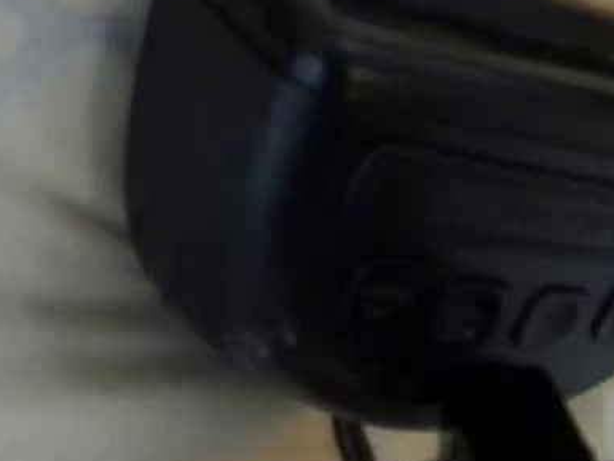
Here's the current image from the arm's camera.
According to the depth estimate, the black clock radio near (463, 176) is 13.4 centimeters from the camera.
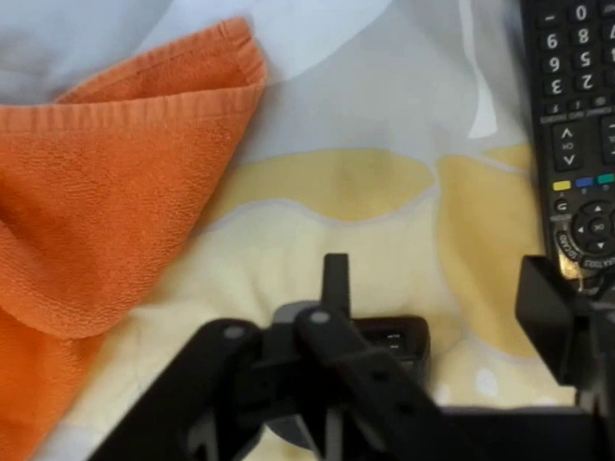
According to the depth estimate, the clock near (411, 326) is 28.7 centimeters from the camera.
